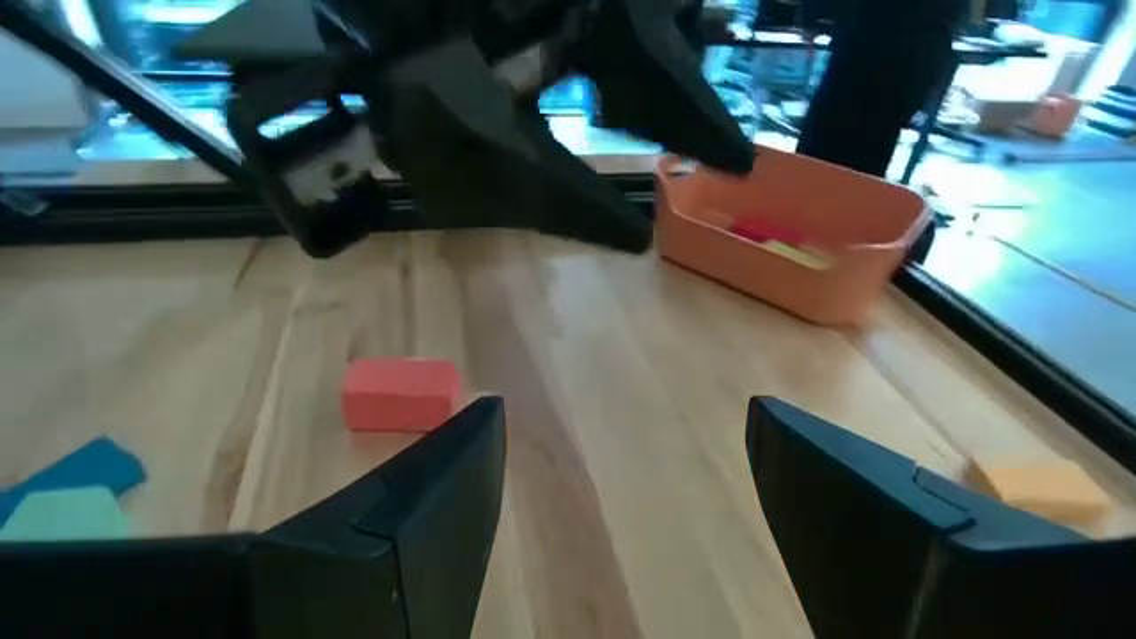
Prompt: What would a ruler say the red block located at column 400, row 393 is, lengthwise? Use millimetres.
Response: Somewhere around 63 millimeters.

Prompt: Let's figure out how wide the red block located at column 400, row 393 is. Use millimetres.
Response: The red block located at column 400, row 393: about 39 millimeters.

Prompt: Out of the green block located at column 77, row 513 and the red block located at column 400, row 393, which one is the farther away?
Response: It would be the red block.

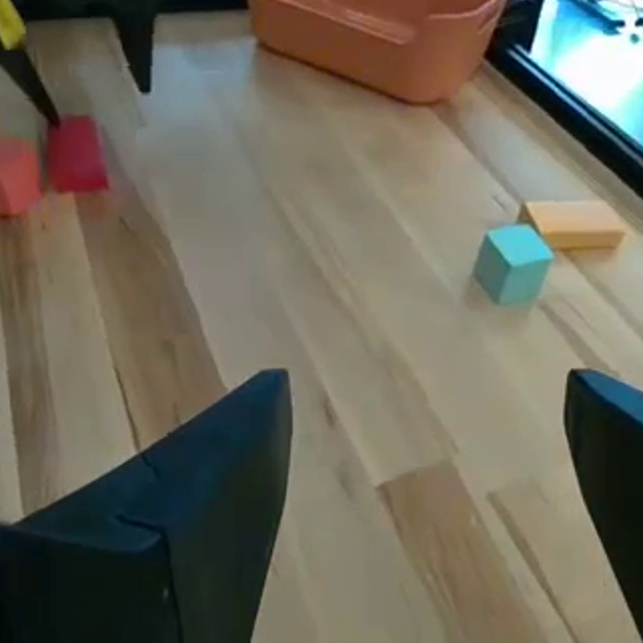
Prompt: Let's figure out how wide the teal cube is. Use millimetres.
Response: The teal cube: about 37 millimeters.

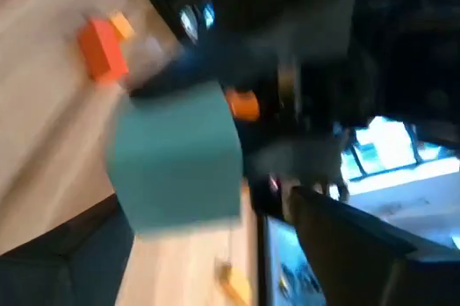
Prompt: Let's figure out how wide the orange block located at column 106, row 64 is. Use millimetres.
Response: The orange block located at column 106, row 64: about 39 millimeters.

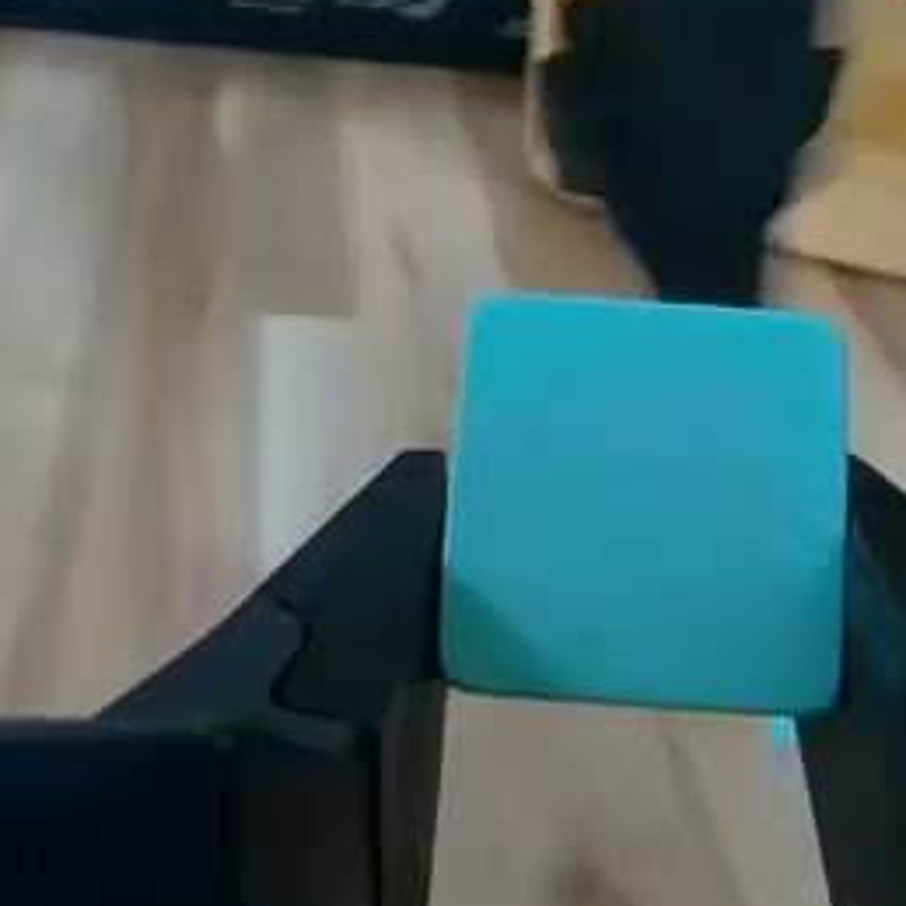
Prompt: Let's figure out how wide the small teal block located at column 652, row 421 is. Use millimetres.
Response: The small teal block located at column 652, row 421: about 30 millimeters.

